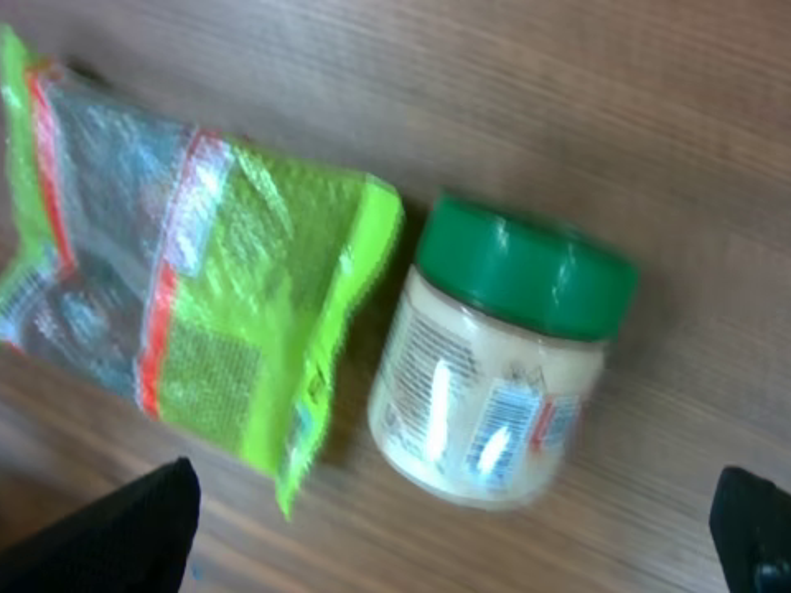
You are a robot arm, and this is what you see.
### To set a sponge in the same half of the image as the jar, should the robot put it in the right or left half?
Right

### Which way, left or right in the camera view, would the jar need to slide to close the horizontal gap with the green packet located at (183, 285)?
Left

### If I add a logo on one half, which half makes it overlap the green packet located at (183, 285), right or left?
Left

